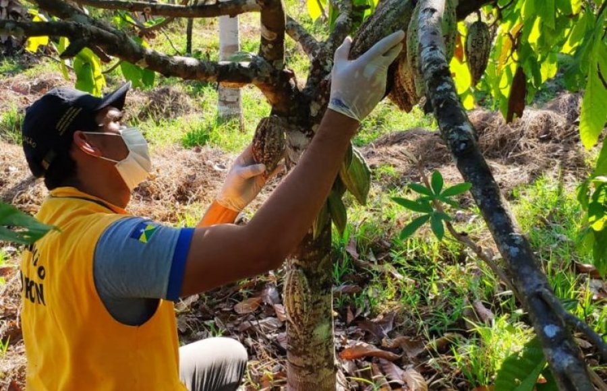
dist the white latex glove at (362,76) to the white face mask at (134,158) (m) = 0.68
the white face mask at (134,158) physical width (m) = 0.14
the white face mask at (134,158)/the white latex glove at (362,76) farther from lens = white face mask
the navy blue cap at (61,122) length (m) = 0.29
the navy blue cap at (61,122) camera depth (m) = 1.92
